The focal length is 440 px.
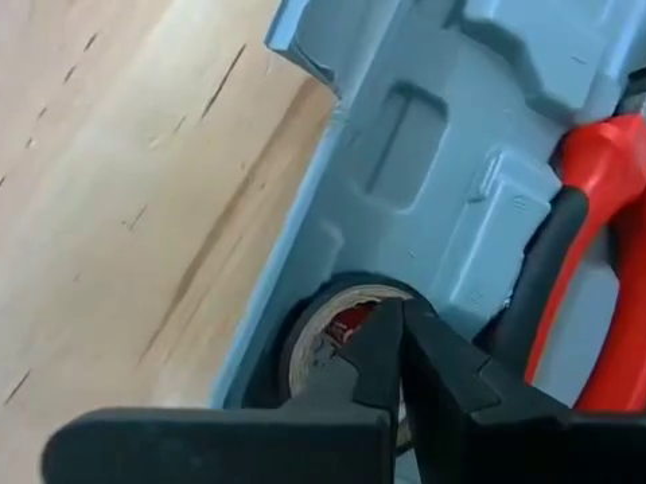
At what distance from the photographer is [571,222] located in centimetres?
10.2

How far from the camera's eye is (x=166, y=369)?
0.110 m

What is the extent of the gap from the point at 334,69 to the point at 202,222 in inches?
1.91

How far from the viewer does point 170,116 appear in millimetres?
107

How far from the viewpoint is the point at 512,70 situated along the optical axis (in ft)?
0.350

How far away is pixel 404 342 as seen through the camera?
0.283ft

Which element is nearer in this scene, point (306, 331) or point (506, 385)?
point (506, 385)

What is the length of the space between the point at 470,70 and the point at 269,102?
0.050m

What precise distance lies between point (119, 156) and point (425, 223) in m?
0.075

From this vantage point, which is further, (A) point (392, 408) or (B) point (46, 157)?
(B) point (46, 157)

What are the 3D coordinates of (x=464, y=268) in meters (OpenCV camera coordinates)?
(0.034, 0.006, 0.102)

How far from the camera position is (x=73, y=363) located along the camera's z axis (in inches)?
4.20

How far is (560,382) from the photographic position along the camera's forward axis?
113 mm

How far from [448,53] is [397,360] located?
7.5 cm

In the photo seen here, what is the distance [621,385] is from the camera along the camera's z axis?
11.0 centimetres

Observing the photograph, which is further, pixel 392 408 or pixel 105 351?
pixel 105 351

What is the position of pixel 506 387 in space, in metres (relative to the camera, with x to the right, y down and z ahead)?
(0.027, 0.022, 0.062)

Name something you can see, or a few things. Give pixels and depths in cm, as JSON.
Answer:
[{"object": "tape roll", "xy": [325, 334], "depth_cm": 9.7}]
